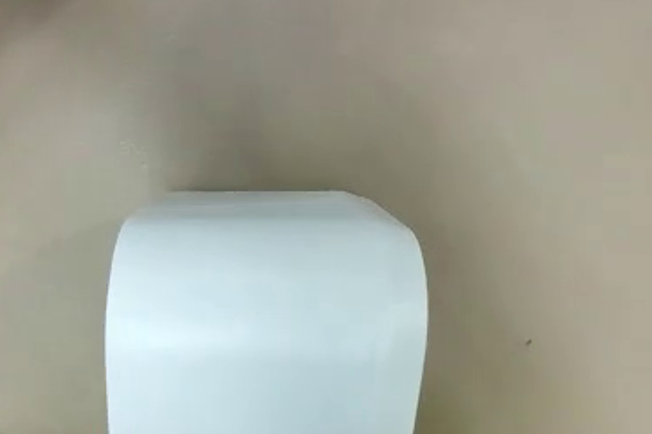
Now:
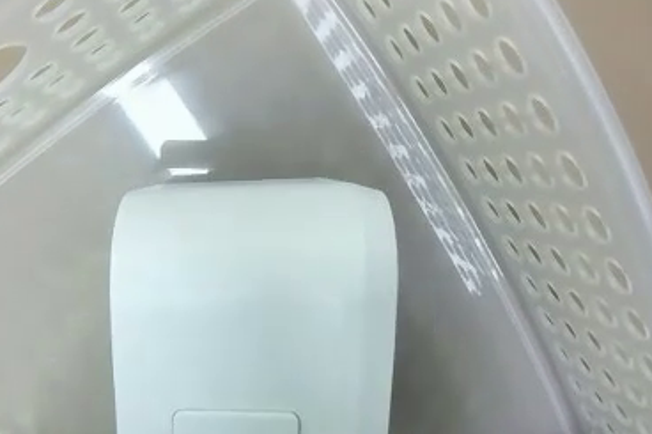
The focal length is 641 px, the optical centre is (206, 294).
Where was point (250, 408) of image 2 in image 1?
moved
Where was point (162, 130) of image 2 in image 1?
out of view
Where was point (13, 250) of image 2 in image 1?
out of view
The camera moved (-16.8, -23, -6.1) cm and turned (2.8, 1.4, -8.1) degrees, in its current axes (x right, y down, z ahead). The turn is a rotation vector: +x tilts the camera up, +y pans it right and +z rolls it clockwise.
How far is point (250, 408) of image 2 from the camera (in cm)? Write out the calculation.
In image 1: it moved, so can't triangulate
Estimated depth ≈ 10.0 cm
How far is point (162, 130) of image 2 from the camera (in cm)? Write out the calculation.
In image 1: out of view, so can't triangulate
Estimated depth ≈ 17.2 cm
